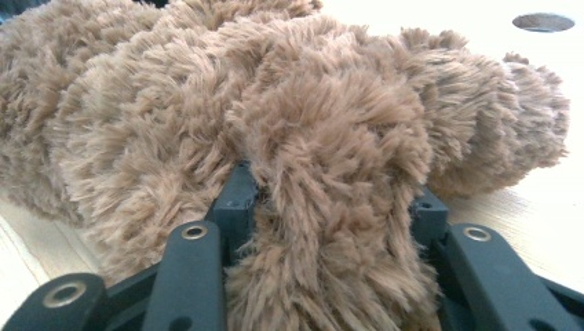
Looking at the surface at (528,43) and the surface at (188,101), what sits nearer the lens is the surface at (188,101).
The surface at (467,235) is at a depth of 6.9 centimetres.
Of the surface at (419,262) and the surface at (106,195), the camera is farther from the surface at (106,195).
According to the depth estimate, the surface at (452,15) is 34.0 centimetres from the camera.
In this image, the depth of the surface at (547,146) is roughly 10.8 centimetres.
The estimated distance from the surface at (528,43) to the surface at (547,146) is 23.4 centimetres.
